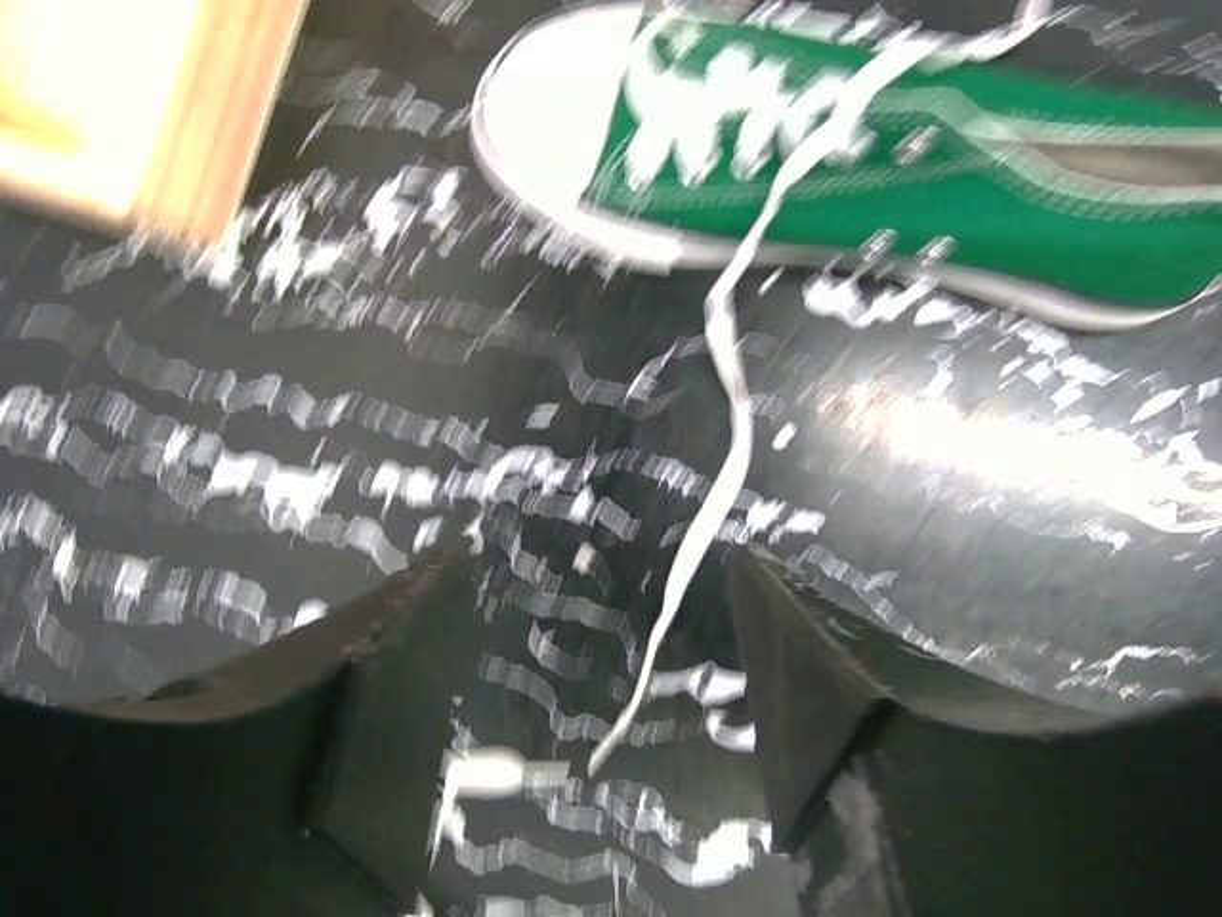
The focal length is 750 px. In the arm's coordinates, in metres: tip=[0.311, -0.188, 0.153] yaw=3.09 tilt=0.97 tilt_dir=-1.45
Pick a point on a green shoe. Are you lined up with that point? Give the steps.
Green shoe: at (1058, 201)
Where the gripper would land if lowered vertically: (696, 547)
Gap right in the image ≈ 0.112 m
Gap up in the image ≈ 0.102 m
Image right, in the arm's axes = (cos(yaw), sin(yaw)) = (cos(3.09), sin(3.09)) = (-0.999, 0.052)
Image up, in the arm's axes = (-sin(yaw), cos(yaw)) = (-0.052, -0.999)
Move = gap right × image right + gap up × image up = 0.112 × (-0.999, 0.052) + 0.102 × (-0.052, -0.999) = (-0.117, -0.096) m
Goal = tip + move = (0.311, -0.188) + (-0.117, -0.096) = (0.194, -0.284) m
Distance to move = √((-0.117)² + (-0.096)²) = 0.151 m
Lined up (within 0.02 m)? 0.151 ≥ 0.02, so no
